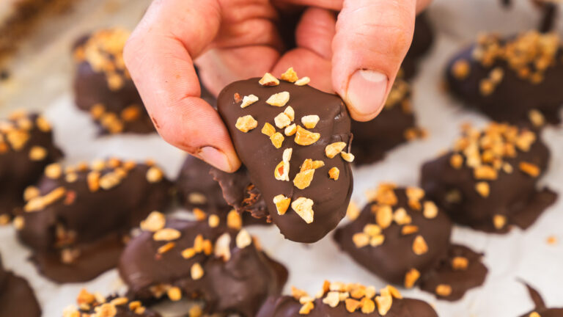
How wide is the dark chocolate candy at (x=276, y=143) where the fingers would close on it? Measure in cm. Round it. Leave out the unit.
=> 3
